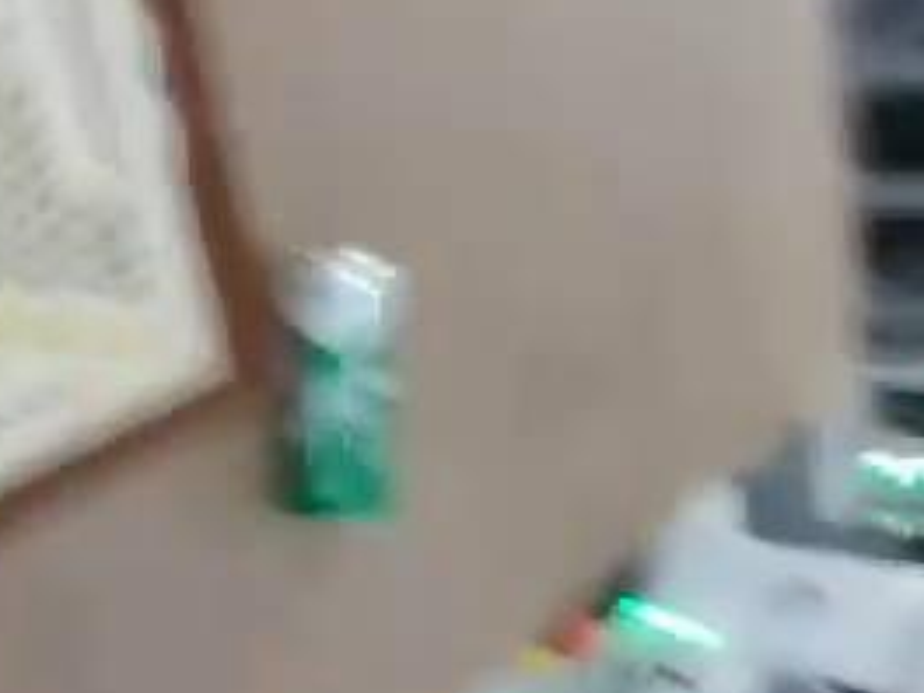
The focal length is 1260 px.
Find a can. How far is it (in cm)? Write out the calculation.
Pixel: (344, 292)
Edges: (334, 514), (349, 245)
Size in pixels = √((349 - 334)² + (514 - 245)²) = 269 px
True size ≈ 13.5 cm
Depth = focal length · true size / size in pixels = 1260 · 13.5 / 269 = 63.2 cm
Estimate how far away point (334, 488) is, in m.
0.632
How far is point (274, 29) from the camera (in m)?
0.590
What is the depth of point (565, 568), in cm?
85.2
